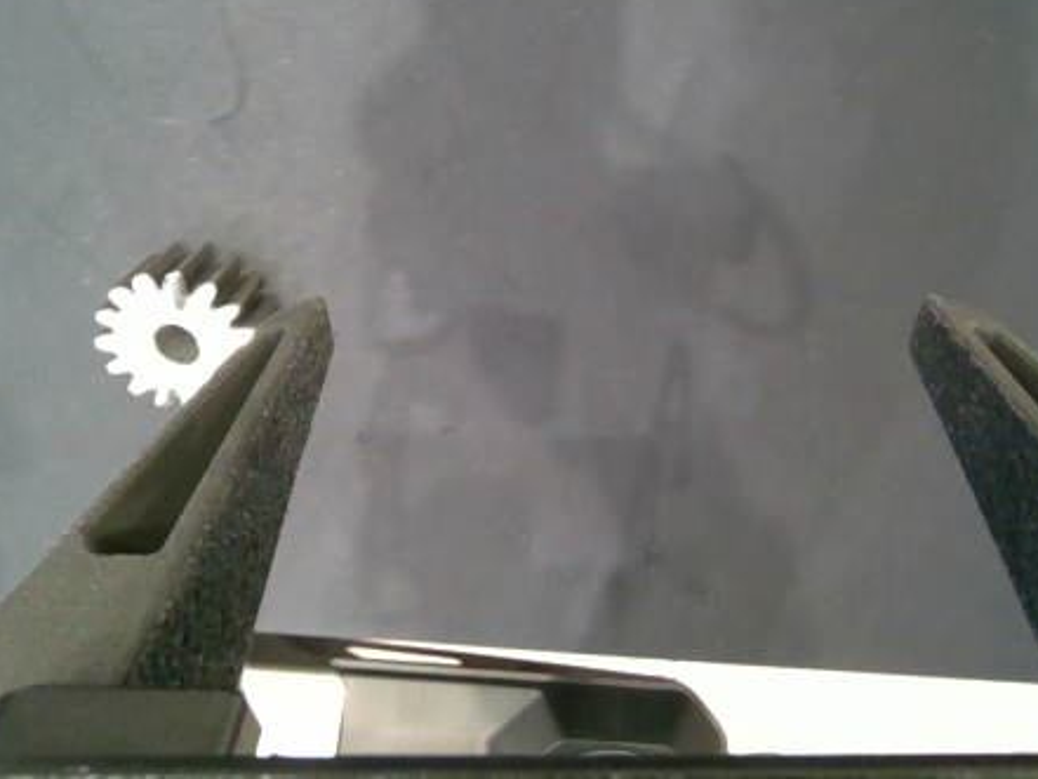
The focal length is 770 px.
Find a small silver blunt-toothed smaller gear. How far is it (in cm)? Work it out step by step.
Location: (189, 307)
Endpoints: (122, 373), (236, 258)
Span in pixels = sqrt((236 - 122)^2 + (373 - 258)^2) = 162 px
Physical span ≈ 5.3 cm
Depth = focal length * physical span / span in pixels = 770 * 5.3 / 162 = 25.2 cm
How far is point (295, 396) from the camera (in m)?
0.112
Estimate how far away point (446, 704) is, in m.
0.438
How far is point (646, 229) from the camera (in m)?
0.269
